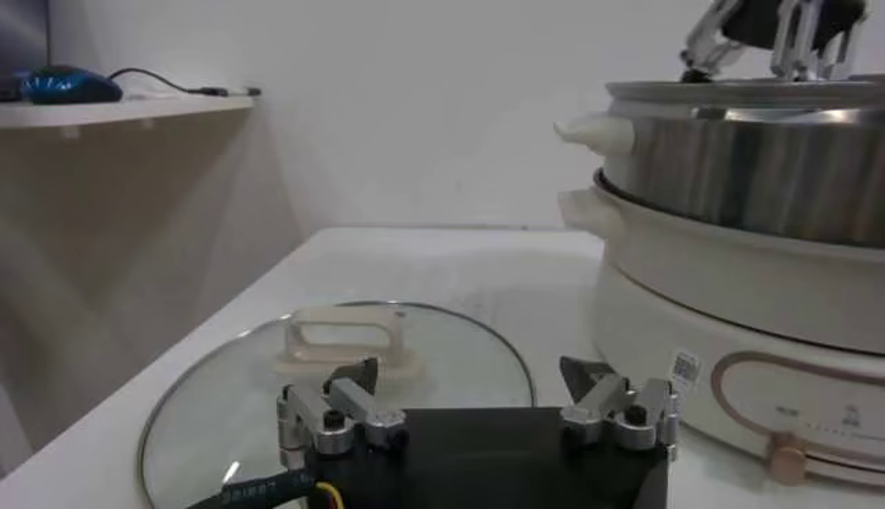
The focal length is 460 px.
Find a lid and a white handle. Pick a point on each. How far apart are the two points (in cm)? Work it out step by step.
Lid: pixel (452, 367), depth ≈ 38.2 cm
White handle: pixel (603, 132), depth ≈ 30.6 cm
Difference across the image ≈ 20.3 cm
Depth difference = 38.2 − 30.6 = 7.6 cm
Straight-line distance = √(difference across the image² + depth difference²) = √(20.3² + 7.6²) = 21.7 cm
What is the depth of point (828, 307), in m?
0.23
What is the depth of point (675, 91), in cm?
25.9
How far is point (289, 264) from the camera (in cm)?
61.5
